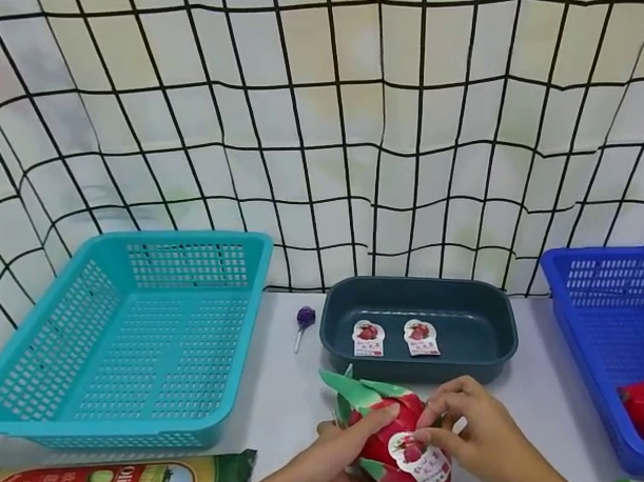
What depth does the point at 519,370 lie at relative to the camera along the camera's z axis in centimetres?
62.6

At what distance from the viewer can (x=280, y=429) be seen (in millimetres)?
568

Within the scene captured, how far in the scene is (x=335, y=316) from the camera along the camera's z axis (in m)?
0.686

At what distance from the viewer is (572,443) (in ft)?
1.750

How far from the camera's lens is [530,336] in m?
0.676

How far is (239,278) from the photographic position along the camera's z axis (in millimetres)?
774

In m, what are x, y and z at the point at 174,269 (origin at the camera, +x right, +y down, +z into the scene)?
(-0.215, 0.049, 0.779)

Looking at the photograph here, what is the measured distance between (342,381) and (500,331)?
0.234 meters

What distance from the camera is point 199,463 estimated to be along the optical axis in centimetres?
53.1

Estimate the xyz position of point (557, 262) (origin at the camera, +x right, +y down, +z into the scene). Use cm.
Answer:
(31.3, 3.2, 65.7)

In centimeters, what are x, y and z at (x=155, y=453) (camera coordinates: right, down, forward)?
(-18.0, 25.9, 55.9)

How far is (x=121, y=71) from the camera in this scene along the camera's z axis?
608mm

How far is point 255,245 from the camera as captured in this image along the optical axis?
738 millimetres

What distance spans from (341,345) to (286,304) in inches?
4.81
